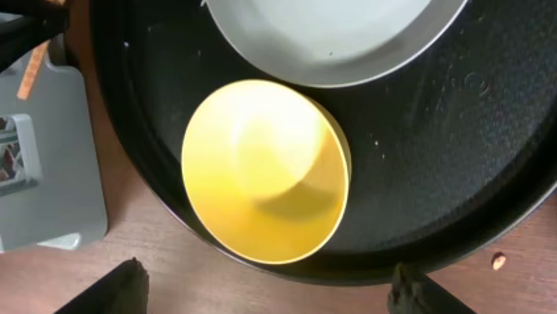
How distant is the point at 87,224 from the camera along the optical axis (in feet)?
1.315

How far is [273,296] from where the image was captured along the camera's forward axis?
353 millimetres

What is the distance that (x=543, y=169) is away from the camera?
0.780 ft

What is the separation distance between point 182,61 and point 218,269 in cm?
17.9

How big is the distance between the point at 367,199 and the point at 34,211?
0.897ft

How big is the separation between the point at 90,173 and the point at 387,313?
28.7 cm

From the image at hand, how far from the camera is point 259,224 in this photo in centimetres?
31.5

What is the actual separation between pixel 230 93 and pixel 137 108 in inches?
4.95

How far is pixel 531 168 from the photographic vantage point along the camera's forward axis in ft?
0.803

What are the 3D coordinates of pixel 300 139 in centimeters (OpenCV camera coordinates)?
(1.5, -1.3, 30.1)

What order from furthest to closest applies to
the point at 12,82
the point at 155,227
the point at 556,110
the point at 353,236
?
the point at 155,227
the point at 12,82
the point at 353,236
the point at 556,110

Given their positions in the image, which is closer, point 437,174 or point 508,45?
point 508,45

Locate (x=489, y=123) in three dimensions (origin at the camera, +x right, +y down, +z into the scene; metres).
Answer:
(0.123, -0.020, 0.252)

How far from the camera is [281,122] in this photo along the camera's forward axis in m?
0.304

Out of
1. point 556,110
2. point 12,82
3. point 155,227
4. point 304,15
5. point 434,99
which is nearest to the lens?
point 556,110

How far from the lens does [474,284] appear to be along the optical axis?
0.280 m

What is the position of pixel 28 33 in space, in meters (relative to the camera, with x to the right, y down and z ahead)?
(-0.159, -0.078, 0.260)

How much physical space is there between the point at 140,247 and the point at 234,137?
0.169 m

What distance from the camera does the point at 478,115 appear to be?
9.97 inches

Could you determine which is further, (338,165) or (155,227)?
(155,227)

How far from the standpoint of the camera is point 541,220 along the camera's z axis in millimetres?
254

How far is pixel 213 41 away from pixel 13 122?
18.1 centimetres
